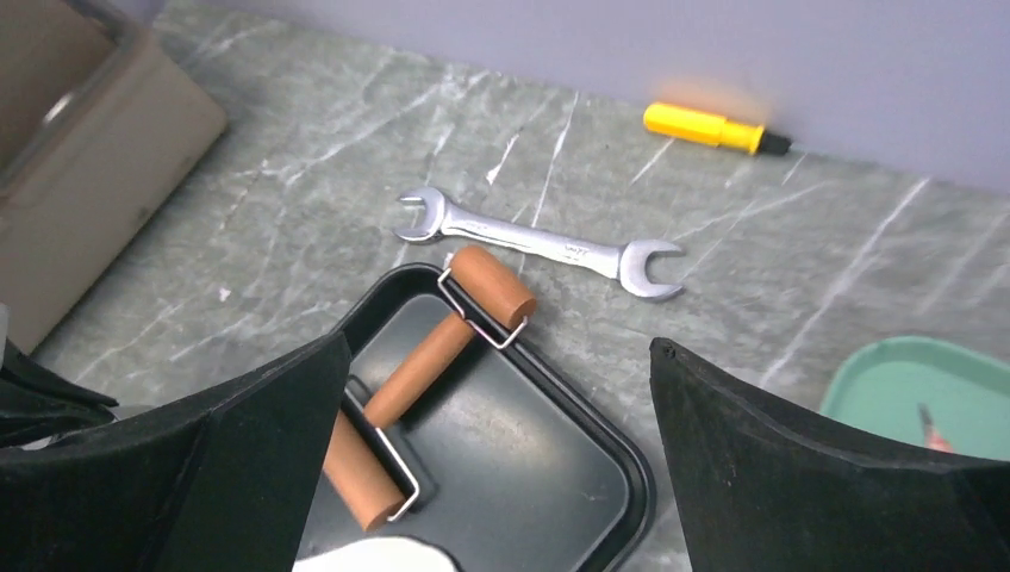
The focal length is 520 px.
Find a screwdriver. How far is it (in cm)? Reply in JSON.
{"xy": [703, 125], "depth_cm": 35.9}
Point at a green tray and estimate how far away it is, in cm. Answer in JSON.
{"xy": [917, 381], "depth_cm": 28.6}
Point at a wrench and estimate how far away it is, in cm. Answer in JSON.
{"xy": [536, 244], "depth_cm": 37.4}
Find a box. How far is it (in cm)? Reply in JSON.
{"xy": [72, 155], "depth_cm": 40.5}
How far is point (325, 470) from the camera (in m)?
0.339
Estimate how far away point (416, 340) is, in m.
0.378
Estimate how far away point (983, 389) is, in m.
0.277
